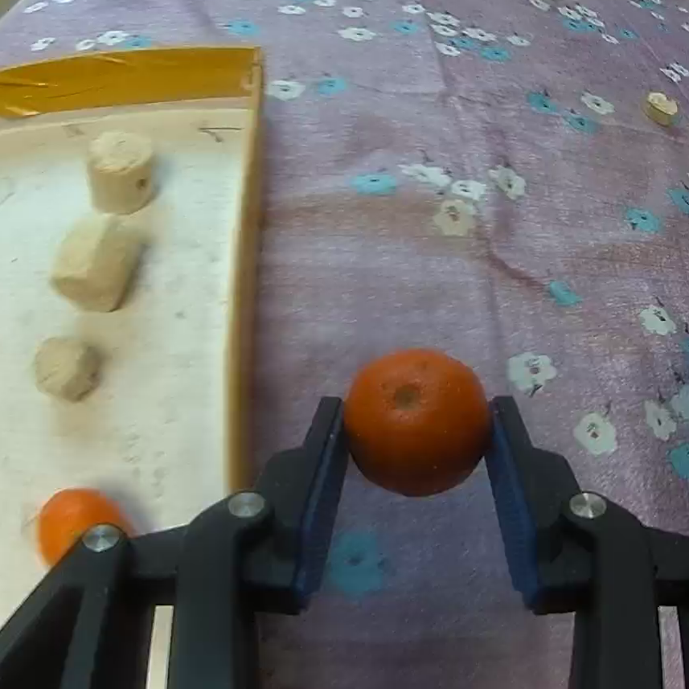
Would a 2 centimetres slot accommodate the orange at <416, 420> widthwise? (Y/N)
N

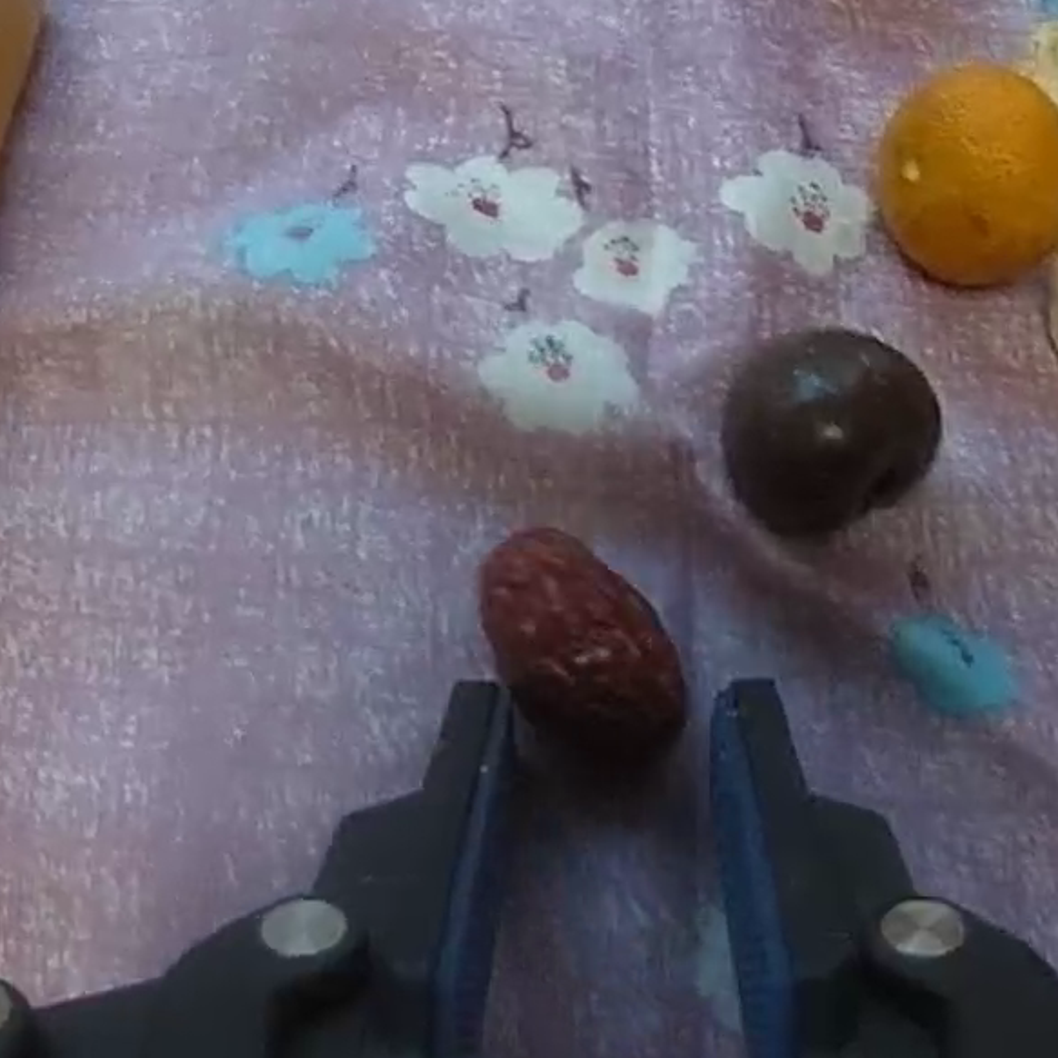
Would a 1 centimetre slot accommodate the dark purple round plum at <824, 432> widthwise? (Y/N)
N

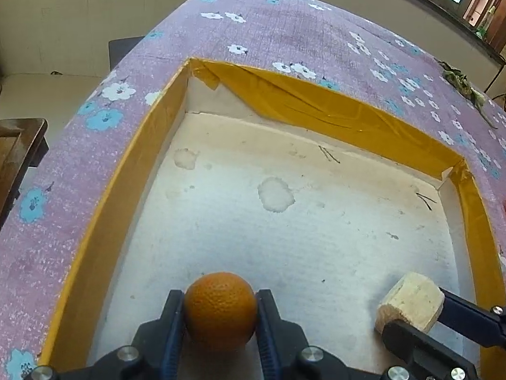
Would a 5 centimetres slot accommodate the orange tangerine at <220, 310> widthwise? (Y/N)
Y

